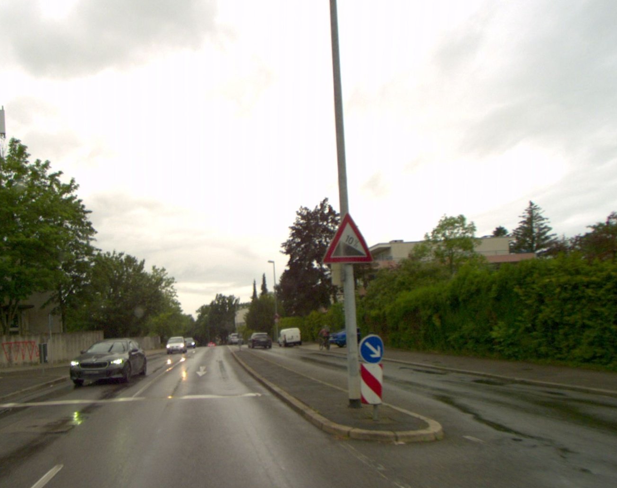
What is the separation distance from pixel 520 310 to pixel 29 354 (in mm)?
24564

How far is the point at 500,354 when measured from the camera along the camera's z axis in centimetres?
1768

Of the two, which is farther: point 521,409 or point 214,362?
point 214,362

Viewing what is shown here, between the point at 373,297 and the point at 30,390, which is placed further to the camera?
the point at 373,297

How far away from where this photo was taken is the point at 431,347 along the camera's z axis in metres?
22.2

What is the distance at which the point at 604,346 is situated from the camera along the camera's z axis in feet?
45.5

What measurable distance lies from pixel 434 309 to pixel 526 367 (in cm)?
623

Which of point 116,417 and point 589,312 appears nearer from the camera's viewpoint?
point 116,417

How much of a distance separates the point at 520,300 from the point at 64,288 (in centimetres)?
2599

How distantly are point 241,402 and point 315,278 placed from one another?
40577mm

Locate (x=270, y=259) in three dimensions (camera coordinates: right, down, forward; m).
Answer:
(-5.18, 1.85, 55.05)

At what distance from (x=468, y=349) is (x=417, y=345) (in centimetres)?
417

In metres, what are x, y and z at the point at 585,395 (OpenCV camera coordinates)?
(5.75, 3.37, 10.79)

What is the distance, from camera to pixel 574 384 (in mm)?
12071

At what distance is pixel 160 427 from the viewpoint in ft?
22.1

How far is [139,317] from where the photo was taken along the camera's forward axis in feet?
179

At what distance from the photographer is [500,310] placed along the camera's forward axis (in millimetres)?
17603

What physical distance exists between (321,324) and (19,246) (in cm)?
2745

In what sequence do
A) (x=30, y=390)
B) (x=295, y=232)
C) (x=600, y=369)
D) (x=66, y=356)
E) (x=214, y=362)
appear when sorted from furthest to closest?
(x=295, y=232) → (x=66, y=356) → (x=214, y=362) → (x=600, y=369) → (x=30, y=390)

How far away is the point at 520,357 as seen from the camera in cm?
1651

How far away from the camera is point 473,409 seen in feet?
60.0

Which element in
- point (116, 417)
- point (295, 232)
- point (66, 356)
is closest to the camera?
point (116, 417)

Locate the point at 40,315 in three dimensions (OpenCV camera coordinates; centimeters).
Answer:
(-2154, 515, 3047)
